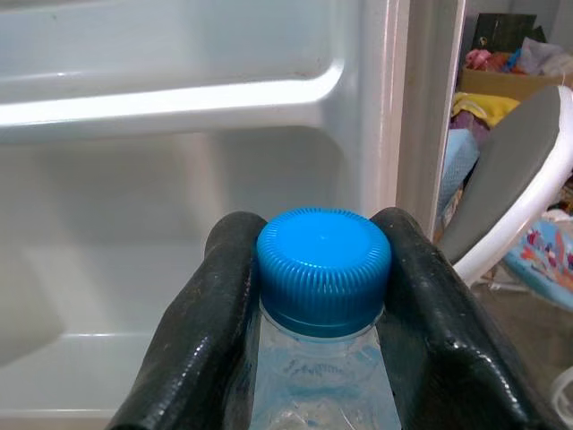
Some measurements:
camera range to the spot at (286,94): 14 cm.
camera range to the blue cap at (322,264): 7 cm.
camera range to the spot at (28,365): 29 cm.
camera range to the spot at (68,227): 25 cm.
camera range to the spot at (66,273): 27 cm.
